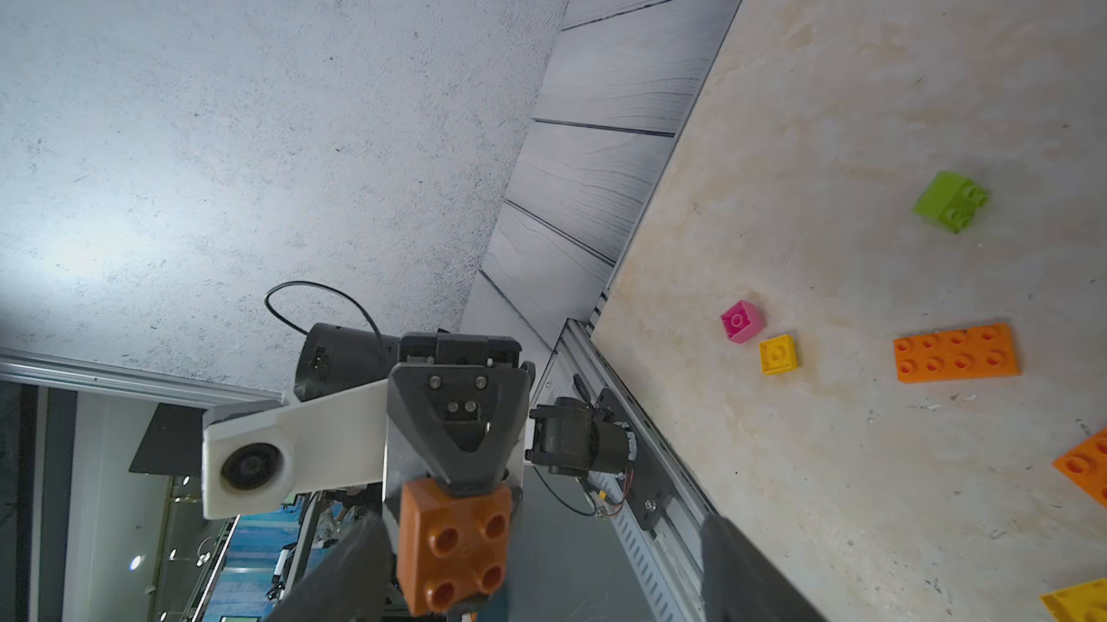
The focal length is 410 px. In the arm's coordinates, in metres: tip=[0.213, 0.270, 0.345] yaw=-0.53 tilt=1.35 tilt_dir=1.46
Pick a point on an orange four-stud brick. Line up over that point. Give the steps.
Orange four-stud brick: pixel (449, 563)
Where the gripper would land: (1085, 584)
Offset right in the image ≈ -0.048 m
Offset up in the image ≈ -0.004 m
Image right, in the arm's axes = (cos(yaw), sin(yaw)) = (cos(-0.53), sin(-0.53)) = (0.863, -0.506)
Image up, in the arm's axes = (-sin(yaw), cos(yaw)) = (0.506, 0.863)
Move = offset right · image right + offset up · image up = -0.048 · (0.863, -0.506) + (-0.004) · (0.506, 0.863) = (-0.043, 0.021) m
New position = tip + move = (0.213, 0.270) + (-0.043, 0.021) = (0.170, 0.291) m
Distance to move = √((-0.043)² + 0.021²) = 0.048 m
Lined up already (within 0.02 m)? 0.048 ≥ 0.02, so no
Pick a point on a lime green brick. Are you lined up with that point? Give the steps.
Lime green brick: pixel (950, 200)
Where the gripper would land: (1085, 584)
Offset right in the image ≈ 0.056 m (as if seen from straight overhead; perspective puts the point's pixel left of the landing spot)
Offset up in the image ≈ 0.213 m
Image right, in the arm's axes = (cos(yaw), sin(yaw)) = (cos(-0.53), sin(-0.53)) = (0.863, -0.506)
Image up, in the arm's axes = (-sin(yaw), cos(yaw)) = (0.506, 0.863)
Move = offset right · image right + offset up · image up = 0.056 · (0.863, -0.506) + 0.213 · (0.506, 0.863) = (0.156, 0.155) m
New position = tip + move = (0.213, 0.270) + (0.156, 0.155) = (0.369, 0.425) m
Distance to move = √(0.156² + 0.155²) = 0.220 m
Lined up (within 0.02 m)? 0.220 ≥ 0.02, so no
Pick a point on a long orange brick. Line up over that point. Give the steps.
Long orange brick: pixel (956, 350)
Where the gripper would land: (1085, 584)
Offset right in the image ≈ 0.007 m (as if seen from straight overhead; perspective puts the point's pixel left of the landing spot)
Offset up in the image ≈ 0.128 m
Image right, in the arm's axes = (cos(yaw), sin(yaw)) = (cos(-0.53), sin(-0.53)) = (0.863, -0.506)
Image up, in the arm's axes = (-sin(yaw), cos(yaw)) = (0.506, 0.863)
Move = offset right · image right + offset up · image up = 0.007 · (0.863, -0.506) + 0.128 · (0.506, 0.863) = (0.071, 0.107) m
New position = tip + move = (0.213, 0.270) + (0.071, 0.107) = (0.284, 0.377) m
Distance to move = √(0.071² + 0.107²) = 0.128 m
Lined up already (within 0.02 m)? 0.128 ≥ 0.02, so no
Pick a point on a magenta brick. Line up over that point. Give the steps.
Magenta brick: pixel (743, 320)
Where the gripper would land: (1085, 584)
Offset right in the image ≈ -0.134 m
Offset up in the image ≈ 0.226 m
Image right, in the arm's axes = (cos(yaw), sin(yaw)) = (cos(-0.53), sin(-0.53)) = (0.863, -0.506)
Image up, in the arm's axes = (-sin(yaw), cos(yaw)) = (0.506, 0.863)
Move = offset right · image right + offset up · image up = -0.134 · (0.863, -0.506) + 0.226 · (0.506, 0.863) = (-0.001, 0.263) m
New position = tip + move = (0.213, 0.270) + (-0.001, 0.263) = (0.212, 0.533) m
Distance to move = √((-0.001)² + 0.263²) = 0.263 m
Lined up already (within 0.02 m)? 0.263 ≥ 0.02, so no
